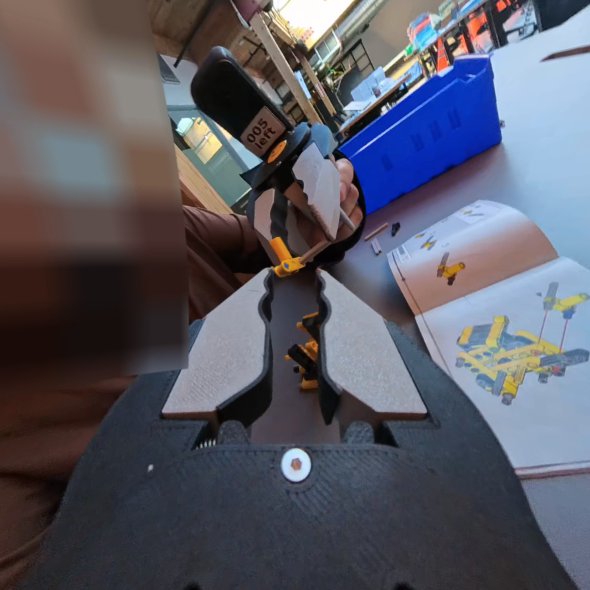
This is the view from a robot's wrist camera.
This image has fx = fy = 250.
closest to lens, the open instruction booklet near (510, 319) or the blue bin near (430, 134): The open instruction booklet
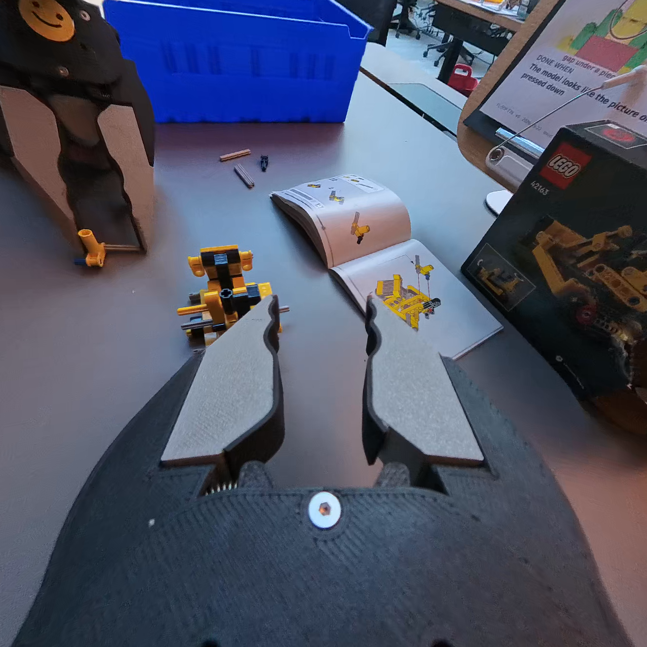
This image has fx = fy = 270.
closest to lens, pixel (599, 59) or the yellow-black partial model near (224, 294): The yellow-black partial model near (224, 294)
